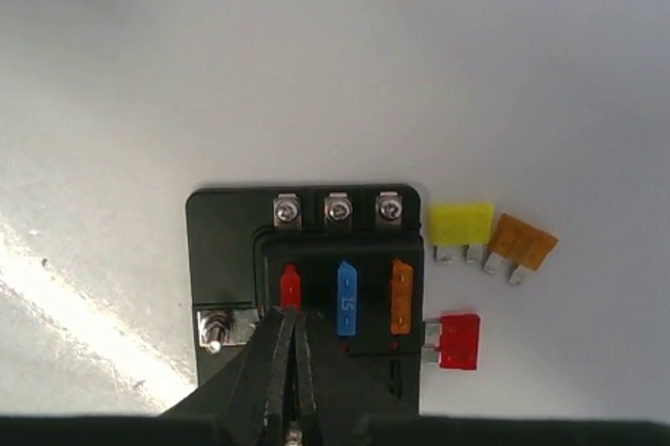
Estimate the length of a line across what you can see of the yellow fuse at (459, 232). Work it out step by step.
True span ~ 1.8 cm
Edge pixels: (430, 232), (490, 232)
Span in the image = 490 - 430 = 60 px
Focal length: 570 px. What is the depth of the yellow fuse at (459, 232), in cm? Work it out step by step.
Depth = focal length * true span / span in the image = 570 * 1.8 / 60 = 17.1 cm
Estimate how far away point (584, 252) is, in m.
0.182
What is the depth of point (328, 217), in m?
0.166
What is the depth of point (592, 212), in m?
0.179
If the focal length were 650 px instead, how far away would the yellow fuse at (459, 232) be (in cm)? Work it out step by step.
Depth = focal length * true span / span in the image = 650 * 1.8 / 60 = 19.5 cm
